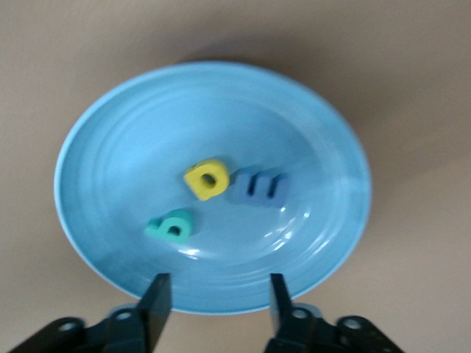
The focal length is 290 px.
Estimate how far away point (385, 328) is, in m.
0.297
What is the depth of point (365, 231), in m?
0.228
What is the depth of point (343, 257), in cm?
20.4
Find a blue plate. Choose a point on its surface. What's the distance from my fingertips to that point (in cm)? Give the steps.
Where the fingertips would meet: at (219, 287), depth ≈ 16.4 cm
Blue plate: at (243, 115), depth ≈ 16.7 cm
Forward = object depth - fingertip depth = 16.7 - 16.4 = 0.3 cm
Right of the fingertips ≈ 1.3 cm
Down from the fingertips ≈ -10.0 cm
Total distance = √(forward² + right² + down²) = √(0.3² + 1.3² + (-10.0)²) = 10.1 cm
